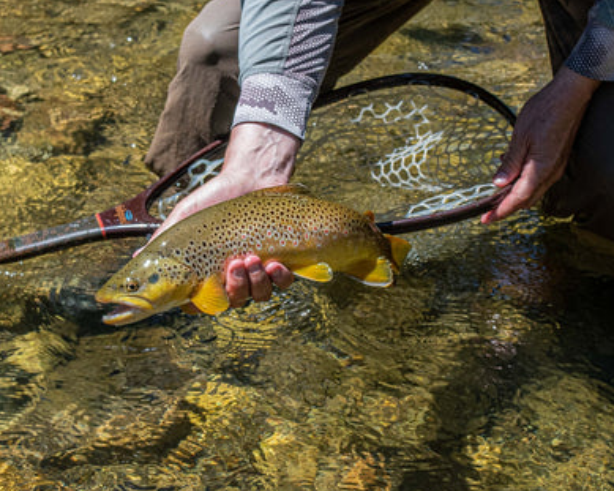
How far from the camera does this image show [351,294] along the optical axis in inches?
130

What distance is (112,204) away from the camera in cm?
376

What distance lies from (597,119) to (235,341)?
134cm

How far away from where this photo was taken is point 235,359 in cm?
303

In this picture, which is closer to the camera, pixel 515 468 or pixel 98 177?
pixel 515 468

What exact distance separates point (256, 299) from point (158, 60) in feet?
8.64

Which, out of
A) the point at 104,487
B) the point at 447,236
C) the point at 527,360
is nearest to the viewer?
the point at 104,487

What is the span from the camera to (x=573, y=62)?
2.83 m

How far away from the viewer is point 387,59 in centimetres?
480

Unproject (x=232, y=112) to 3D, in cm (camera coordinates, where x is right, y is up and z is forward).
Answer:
(-26, 47, 331)

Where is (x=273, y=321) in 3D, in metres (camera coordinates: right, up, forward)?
(-0.11, -0.25, 3.19)

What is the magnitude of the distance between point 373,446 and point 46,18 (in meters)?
3.52

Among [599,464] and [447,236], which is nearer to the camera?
[599,464]

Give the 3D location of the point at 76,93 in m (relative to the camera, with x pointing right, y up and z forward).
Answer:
(-1.12, 0.74, 4.55)

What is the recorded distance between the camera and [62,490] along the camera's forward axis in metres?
2.56

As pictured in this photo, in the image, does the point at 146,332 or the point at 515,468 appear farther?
the point at 146,332

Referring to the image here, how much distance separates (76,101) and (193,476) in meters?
2.42

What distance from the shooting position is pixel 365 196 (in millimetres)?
3695

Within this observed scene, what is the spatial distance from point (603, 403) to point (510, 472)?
43cm

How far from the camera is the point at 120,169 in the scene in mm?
3978

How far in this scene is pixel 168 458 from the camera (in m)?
2.67

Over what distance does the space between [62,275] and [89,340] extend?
0.37 m

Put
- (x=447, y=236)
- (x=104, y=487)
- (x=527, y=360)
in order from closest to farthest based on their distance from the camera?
(x=104, y=487), (x=527, y=360), (x=447, y=236)
